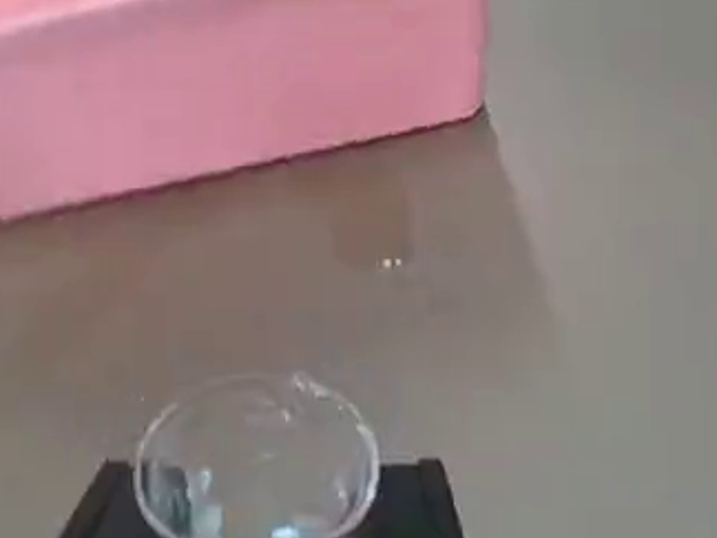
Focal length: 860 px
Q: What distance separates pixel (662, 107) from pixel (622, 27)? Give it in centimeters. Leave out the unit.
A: 6
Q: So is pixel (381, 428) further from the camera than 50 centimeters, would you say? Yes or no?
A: no
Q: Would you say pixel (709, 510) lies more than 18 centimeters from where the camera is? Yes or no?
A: yes
